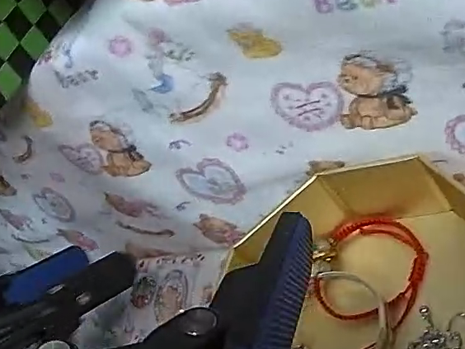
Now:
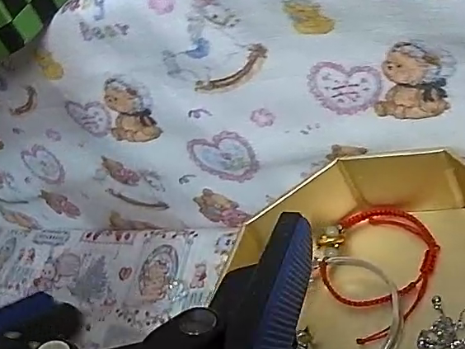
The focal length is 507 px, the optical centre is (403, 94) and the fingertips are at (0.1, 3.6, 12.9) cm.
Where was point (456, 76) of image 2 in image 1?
[415, 81]
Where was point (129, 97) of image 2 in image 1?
[113, 136]
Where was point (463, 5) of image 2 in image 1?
[400, 10]
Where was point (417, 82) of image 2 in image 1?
[377, 91]
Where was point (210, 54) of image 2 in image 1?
[175, 87]
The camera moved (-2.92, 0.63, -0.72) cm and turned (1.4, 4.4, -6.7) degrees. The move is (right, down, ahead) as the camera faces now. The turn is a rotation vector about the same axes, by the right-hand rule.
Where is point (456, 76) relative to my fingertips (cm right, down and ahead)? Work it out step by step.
Same point in image 1: (415, 81)
Lens distortion: small
Without the rotation = (415, 81) rotated by (-1.4, -4.4, 6.7) degrees = (377, 93)
Parallax in x = 377 − 456 = -79 px
Pixels from centre = 377 − 403 = -26 px
Depth = (focal length × move right − pixels from centre × move ahead) / parallax = (507 × (-2.92) − (-26) × (-0.72)) / (-79) = (-1480.44 − 18.72) / (-79) = -1499.16 / (-79) = 19.0 cm
Right of the camera = (x − centre x) × depth / focal length = (456 − 403) × 19.0 / 507 = 2.0 cm
Down from the camera = (y − centre y) × depth / focal length = (76 − 94) × 19.0 / 507 = -0.7 cm
From the fingertips = (right, down, depth) − fingertips = (2.0, -0.7, 19.0) − (0.1, 3.6, 12.9) = (1.9, -4.3, 6.1) cm
Between the fingers? no
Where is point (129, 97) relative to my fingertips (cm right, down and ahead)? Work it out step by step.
Same point in image 1: (113, 136)
Lens distortion: too large to triangulate
Estimated depth ≈ 20.7 cm
Right of the camera ≈ -12.5 cm
Down from the camera ≈ 0.2 cm
From the fingertips = (right, down, depth) − fingertips = (-12.5, 0.2, 20.7) − (0.1, 3.6, 12.9) = (-12.6, -3.4, 7.8) cm
Between the fingers? no
